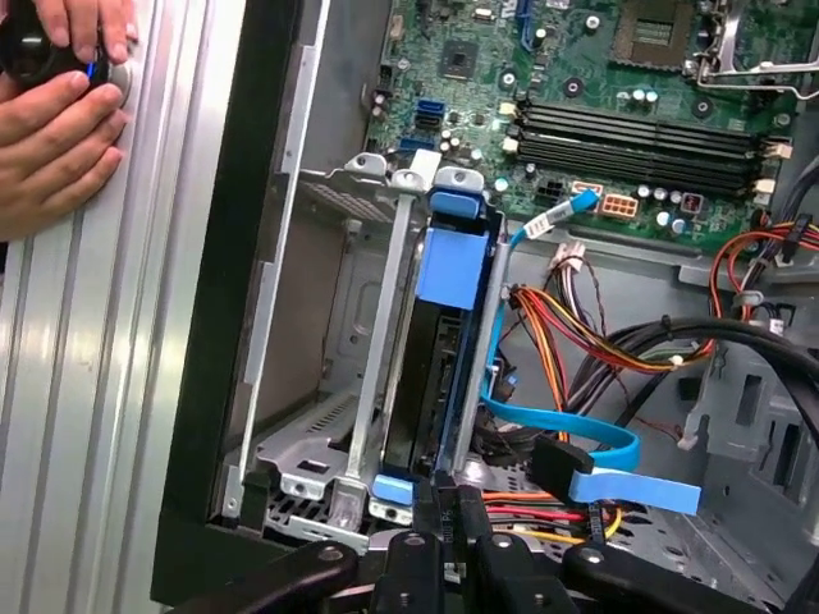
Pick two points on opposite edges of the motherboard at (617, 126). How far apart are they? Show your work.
True size ≈ 24.5 cm
Opposite edges: (370, 126), (792, 126)
Apparent size = 792 − 370 = 422 px
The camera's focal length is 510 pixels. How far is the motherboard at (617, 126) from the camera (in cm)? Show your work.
Distance from the camera = focal length × true size / apparent size = 510 × 24.5 / 422 = 29.6 cm
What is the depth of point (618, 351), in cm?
25.3
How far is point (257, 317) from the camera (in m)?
0.180
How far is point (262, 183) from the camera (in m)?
0.173
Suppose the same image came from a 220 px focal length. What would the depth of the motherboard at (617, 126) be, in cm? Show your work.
Distance from the camera = focal length × true size / apparent size = 220 × 24.5 / 422 = 12.8 cm
